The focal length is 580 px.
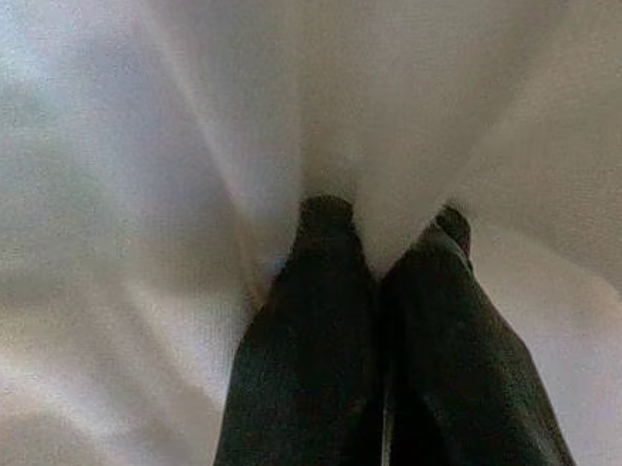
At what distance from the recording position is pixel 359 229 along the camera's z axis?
0.070m

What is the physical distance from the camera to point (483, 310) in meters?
0.063

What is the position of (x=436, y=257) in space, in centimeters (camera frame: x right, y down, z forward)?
(1.4, 0.3, 6.5)

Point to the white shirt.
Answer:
[293, 19]

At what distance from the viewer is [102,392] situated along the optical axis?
91 mm

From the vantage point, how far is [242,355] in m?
0.063

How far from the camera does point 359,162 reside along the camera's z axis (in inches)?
2.80

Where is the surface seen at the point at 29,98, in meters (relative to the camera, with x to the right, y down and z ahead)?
(-0.033, -0.016, 0.067)

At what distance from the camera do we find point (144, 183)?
2.78 inches

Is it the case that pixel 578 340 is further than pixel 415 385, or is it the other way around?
pixel 578 340

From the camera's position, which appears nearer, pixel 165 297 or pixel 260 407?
pixel 260 407

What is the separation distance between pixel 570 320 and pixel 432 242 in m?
0.043

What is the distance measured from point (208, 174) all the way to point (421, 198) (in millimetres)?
26

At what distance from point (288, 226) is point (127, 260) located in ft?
0.076

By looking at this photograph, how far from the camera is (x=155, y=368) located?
0.285ft

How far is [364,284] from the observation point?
0.065 m

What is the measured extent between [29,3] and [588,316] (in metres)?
0.093
